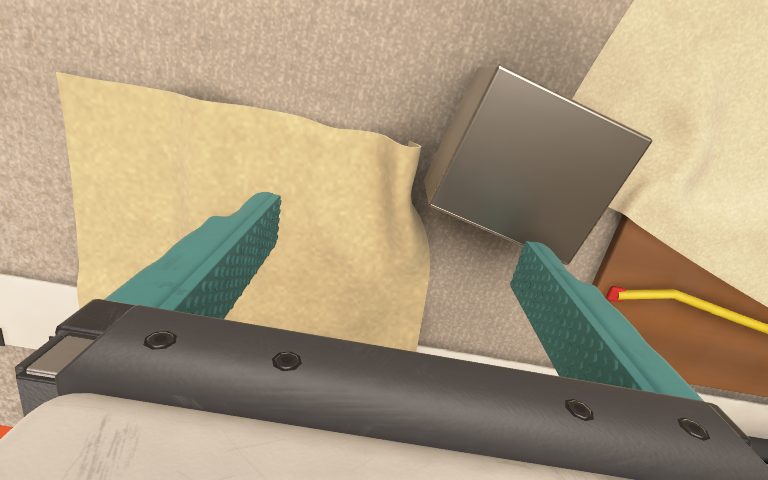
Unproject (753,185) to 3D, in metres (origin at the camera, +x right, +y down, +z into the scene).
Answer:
(0.217, -0.032, 0.238)

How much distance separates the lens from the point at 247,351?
6.7cm

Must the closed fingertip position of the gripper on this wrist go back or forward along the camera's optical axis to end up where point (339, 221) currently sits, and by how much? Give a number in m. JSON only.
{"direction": "forward", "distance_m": 0.064}

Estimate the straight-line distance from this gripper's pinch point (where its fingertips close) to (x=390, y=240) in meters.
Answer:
0.07

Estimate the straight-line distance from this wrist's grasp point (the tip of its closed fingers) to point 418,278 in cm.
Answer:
8.6

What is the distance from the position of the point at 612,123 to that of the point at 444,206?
8.2 cm

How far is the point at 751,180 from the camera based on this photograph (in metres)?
0.24

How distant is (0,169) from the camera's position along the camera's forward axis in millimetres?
248

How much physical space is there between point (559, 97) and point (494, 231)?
67 mm

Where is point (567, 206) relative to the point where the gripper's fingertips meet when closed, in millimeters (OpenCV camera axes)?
(81, -17, 9)

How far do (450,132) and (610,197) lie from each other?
85mm

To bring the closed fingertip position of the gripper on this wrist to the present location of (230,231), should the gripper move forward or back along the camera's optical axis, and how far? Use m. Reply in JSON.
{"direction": "back", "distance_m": 0.053}

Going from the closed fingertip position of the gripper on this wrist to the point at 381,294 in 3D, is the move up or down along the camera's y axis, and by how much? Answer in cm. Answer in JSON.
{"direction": "down", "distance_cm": 3.6}

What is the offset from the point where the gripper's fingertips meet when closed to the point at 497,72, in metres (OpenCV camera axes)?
(0.042, -0.073, -0.012)

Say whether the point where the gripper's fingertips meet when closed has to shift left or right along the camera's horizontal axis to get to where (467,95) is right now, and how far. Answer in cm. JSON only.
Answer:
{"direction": "right", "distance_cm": 3.7}

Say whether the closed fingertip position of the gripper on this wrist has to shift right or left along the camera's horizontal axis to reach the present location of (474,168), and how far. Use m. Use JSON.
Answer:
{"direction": "right", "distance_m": 0.035}

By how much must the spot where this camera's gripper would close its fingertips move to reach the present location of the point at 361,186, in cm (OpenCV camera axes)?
(-2.1, -3.3, 5.9)

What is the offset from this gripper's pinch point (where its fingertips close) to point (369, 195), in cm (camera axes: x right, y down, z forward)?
(-1.6, -2.8, 6.1)

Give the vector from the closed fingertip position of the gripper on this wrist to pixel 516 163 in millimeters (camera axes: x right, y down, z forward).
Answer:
(54, -37, 3)

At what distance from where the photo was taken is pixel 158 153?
24.1cm
